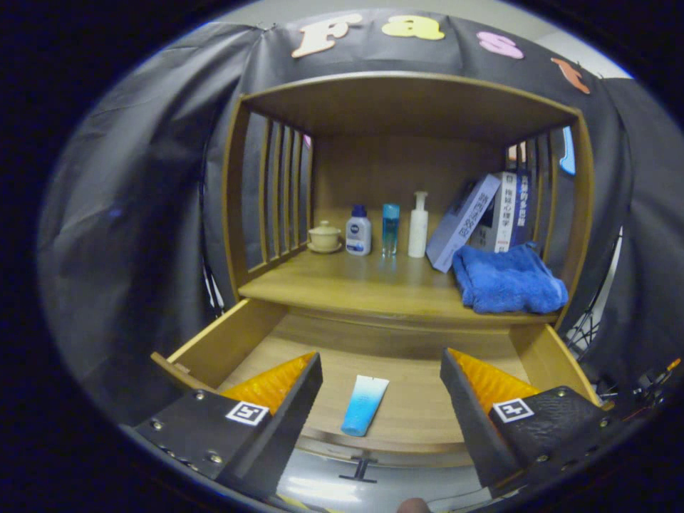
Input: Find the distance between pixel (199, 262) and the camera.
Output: 65.9 cm
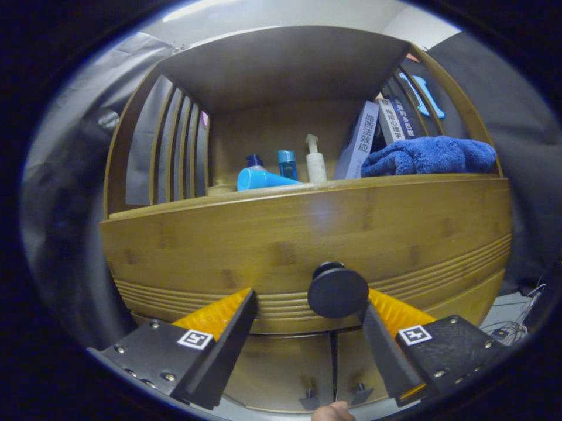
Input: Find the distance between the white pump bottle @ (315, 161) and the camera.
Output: 44.0 cm
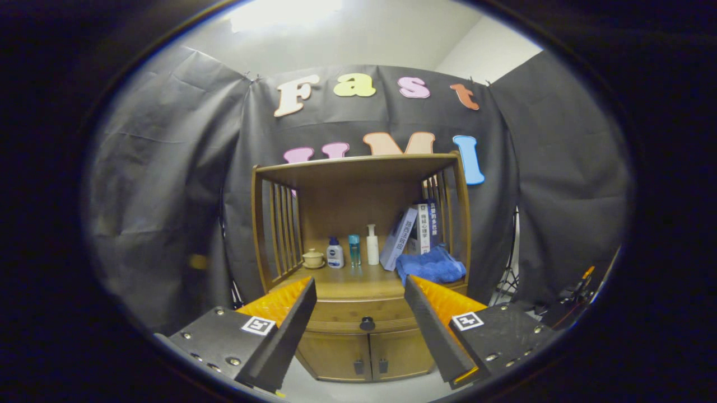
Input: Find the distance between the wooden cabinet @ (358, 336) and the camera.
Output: 37.4 cm
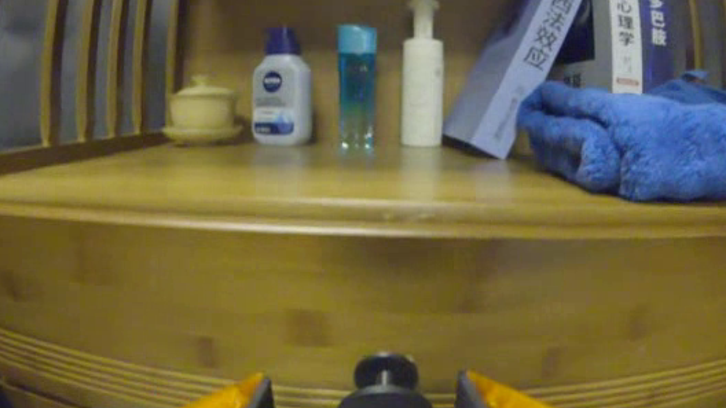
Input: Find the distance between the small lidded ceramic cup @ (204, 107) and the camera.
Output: 42.8 cm
